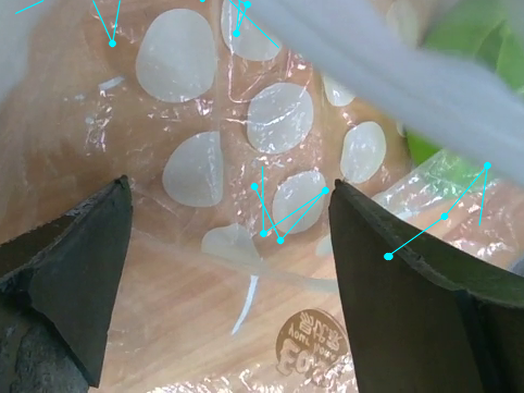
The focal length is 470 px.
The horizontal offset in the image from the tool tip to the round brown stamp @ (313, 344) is 40 millimetres to the right.
